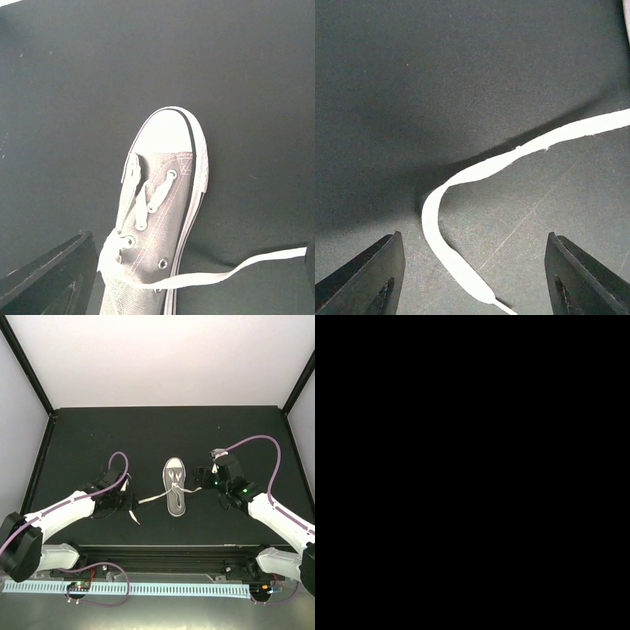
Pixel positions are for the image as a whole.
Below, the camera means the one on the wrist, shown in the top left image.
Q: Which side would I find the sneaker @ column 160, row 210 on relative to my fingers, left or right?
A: left
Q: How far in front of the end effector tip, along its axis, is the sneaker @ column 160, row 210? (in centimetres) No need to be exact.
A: 10 cm
